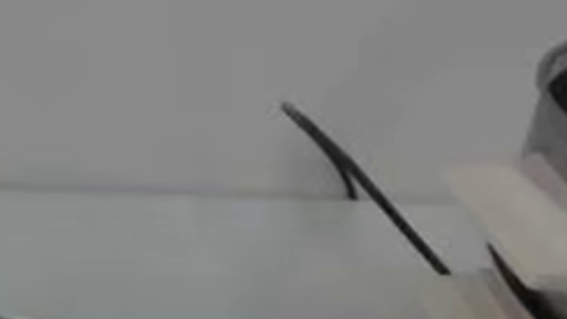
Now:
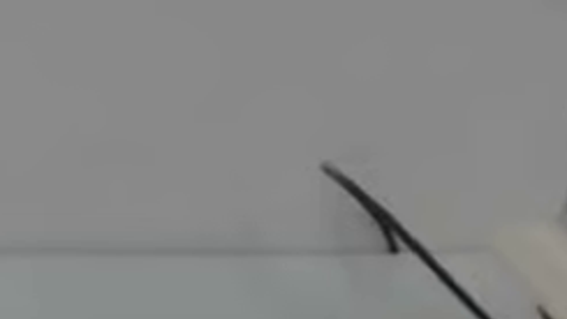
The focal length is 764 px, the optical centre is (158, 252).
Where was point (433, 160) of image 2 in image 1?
[395, 105]
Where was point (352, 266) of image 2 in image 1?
[308, 211]
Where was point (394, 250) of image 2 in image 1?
[352, 196]
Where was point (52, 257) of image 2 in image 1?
[2, 193]
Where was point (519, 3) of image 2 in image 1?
out of view
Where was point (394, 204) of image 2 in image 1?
[354, 149]
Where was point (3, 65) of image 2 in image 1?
out of view
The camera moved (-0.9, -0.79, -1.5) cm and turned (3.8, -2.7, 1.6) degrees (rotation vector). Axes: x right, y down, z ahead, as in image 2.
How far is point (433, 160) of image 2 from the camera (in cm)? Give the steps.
Match in image 1: (395, 105)
Lens distortion: small
Corrected for the turn = (395, 105) rotated by (-3.8, 2.7, -1.6) degrees = (429, 148)
Parallax in y = 148 - 160 = -12 px
Pixels from centre = 148 - 252 = -104 px
Depth = (focal length · move down - pixels from centre · move ahead) / parallax = (764 · (-0.79) - (-104) · (-1.5)) / (-12) = (-603.56 - 156) / (-12) = -759.56 / (-12) = 63.3 cm
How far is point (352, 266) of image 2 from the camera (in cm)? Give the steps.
Match in image 1: (308, 211)
Lens distortion: small
Corrected for the turn = (308, 211) rotated by (-3.8, 2.7, -1.6) degrees = (345, 257)
Parallax in y = 257 - 266 = -9 px, too small to triangulate
Depth by eye ≈ 65.9 cm
